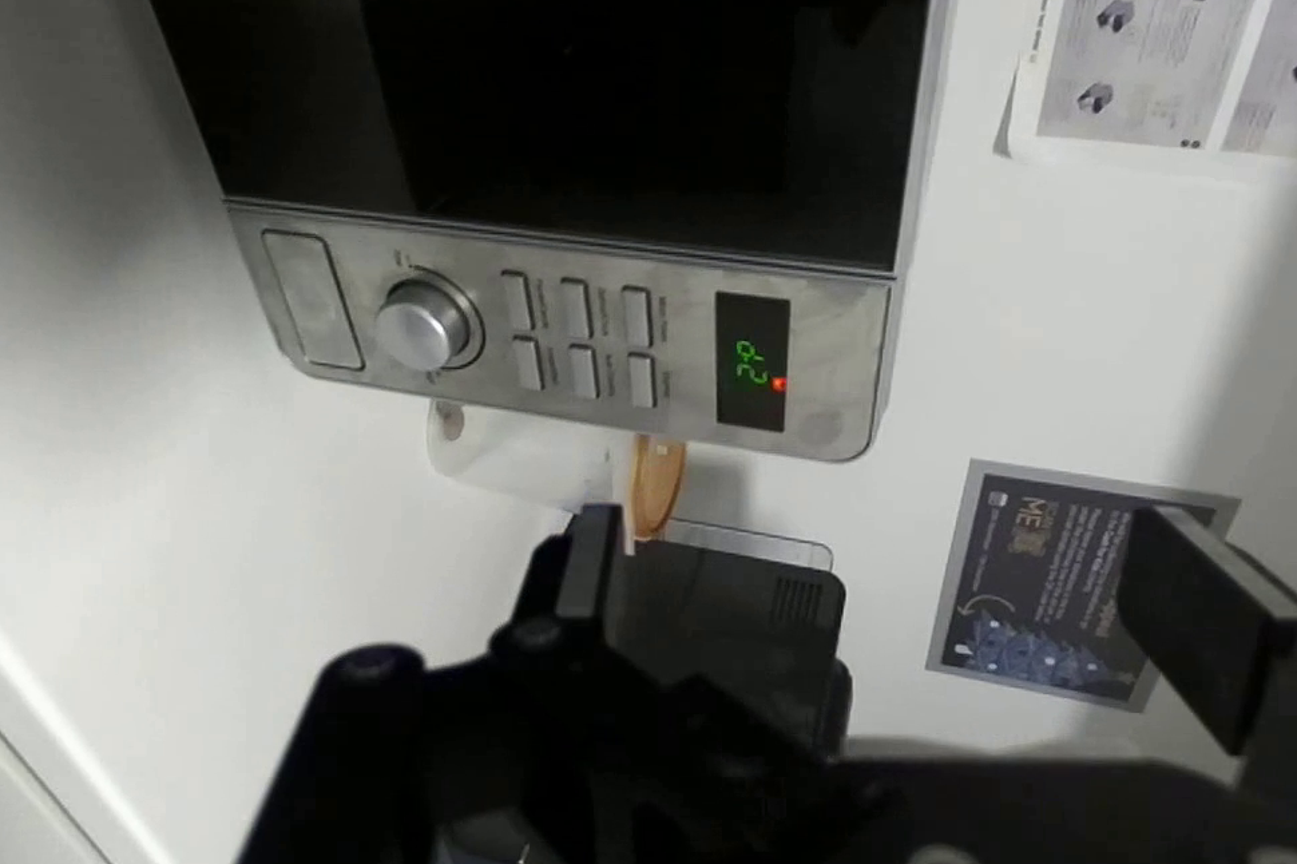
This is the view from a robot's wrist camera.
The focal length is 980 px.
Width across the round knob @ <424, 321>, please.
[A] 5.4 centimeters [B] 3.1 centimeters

B

